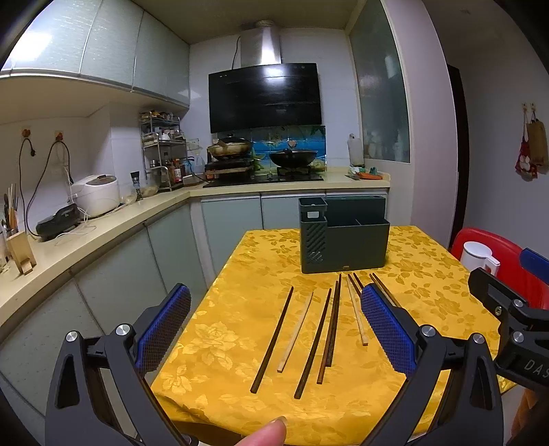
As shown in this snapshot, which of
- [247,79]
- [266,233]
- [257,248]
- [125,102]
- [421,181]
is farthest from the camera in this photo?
[247,79]

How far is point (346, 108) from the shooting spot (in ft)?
4.716

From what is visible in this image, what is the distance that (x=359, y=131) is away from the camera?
1.493 metres

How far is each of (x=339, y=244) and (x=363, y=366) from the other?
27.2cm

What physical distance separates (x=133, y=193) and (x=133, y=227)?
0.497 metres

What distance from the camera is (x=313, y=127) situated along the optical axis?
1.515m

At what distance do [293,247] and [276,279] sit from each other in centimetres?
16.8

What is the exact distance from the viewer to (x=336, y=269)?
47.4 centimetres

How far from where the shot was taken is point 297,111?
1370 mm

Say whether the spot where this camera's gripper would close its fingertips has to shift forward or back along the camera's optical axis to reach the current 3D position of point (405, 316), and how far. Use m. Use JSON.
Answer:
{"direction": "back", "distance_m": 0.055}

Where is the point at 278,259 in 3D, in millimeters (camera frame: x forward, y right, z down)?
(561, 12, 83)

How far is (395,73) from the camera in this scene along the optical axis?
2.407ft

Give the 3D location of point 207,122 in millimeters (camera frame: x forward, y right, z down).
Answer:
(1544, -551, -878)

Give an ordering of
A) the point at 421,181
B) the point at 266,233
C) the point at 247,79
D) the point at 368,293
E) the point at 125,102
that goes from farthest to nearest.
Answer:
the point at 247,79, the point at 125,102, the point at 421,181, the point at 266,233, the point at 368,293

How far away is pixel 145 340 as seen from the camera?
0.203ft

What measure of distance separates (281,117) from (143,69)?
1036 mm

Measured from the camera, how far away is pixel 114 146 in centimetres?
92.7

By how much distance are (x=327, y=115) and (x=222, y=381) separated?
1.734 meters

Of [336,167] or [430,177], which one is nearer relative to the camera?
[430,177]

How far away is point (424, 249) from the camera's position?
0.512 meters

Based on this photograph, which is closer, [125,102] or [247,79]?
[125,102]

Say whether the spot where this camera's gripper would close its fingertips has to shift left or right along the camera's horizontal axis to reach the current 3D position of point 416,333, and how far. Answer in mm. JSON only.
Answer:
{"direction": "right", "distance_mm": 58}

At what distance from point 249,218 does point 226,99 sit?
95.3 centimetres

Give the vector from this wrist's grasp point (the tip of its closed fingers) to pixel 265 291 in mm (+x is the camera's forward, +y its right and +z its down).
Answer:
(298, -19, 97)

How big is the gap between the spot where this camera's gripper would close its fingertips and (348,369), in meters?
0.213

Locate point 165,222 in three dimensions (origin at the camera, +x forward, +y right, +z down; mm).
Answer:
(950, -537, -28)
